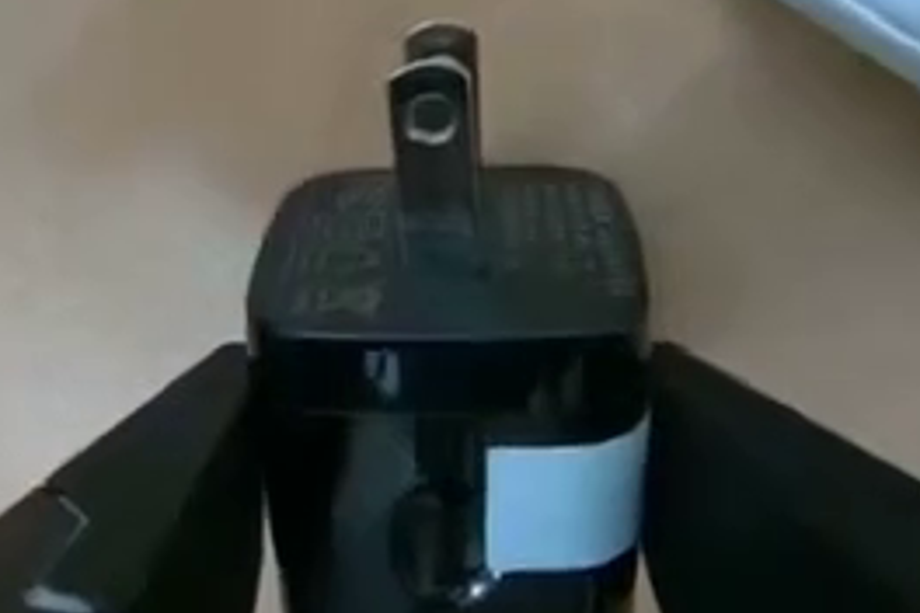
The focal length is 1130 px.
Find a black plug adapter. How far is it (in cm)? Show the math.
Pixel: (447, 280)
Edge pixels: (256, 363), (642, 363)
Apparent span = 642 − 256 = 386 px
Real span ≈ 3.1 cm
Depth = focal length × real span / apparent span = 1130 × 3.1 / 386 = 9.1 cm
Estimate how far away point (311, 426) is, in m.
0.09
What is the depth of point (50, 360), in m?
0.13
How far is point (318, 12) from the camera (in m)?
0.11
